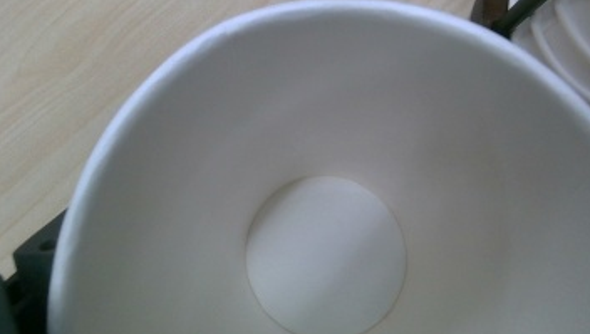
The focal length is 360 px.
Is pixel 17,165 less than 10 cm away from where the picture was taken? No
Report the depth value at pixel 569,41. About 11.8 cm
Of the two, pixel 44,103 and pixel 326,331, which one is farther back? Pixel 44,103
